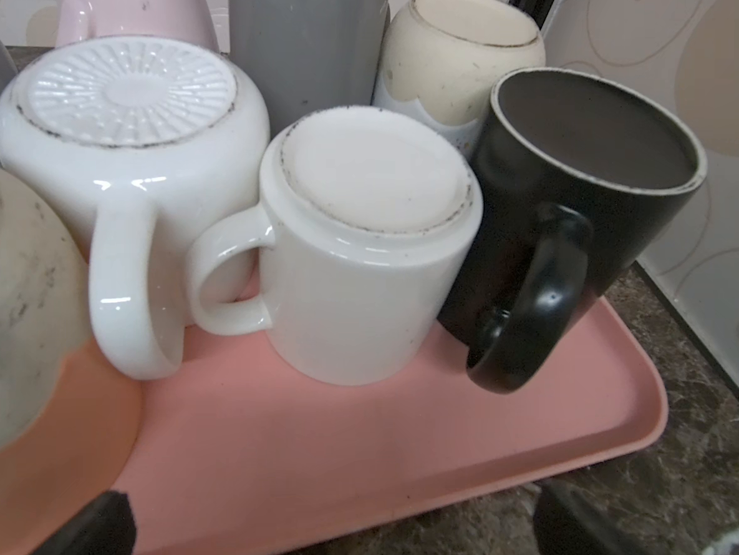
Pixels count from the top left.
If a pan meant to centre the handle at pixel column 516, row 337 went the right way but far too far, which edge of the view would the handle drift toward, right or left?
left
Is a left pan the correct fix for the handle being off-centre?
no
